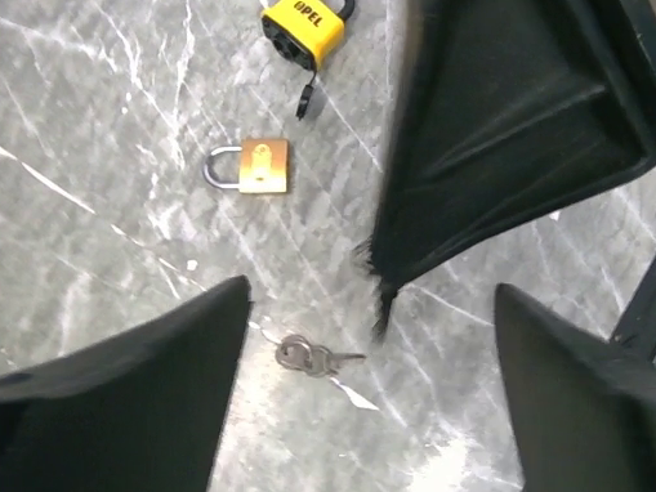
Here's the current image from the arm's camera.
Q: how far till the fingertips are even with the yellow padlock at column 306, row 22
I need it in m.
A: 0.240 metres.
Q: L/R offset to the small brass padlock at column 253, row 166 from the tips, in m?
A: 0.088 metres left.
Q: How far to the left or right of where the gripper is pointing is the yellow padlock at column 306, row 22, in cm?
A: 5.4 centimetres left.
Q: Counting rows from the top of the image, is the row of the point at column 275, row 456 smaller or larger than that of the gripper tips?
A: Larger.
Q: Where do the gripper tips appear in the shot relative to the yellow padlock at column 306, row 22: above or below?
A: Below.
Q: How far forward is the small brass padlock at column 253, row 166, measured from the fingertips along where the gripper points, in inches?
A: 6.4 inches.
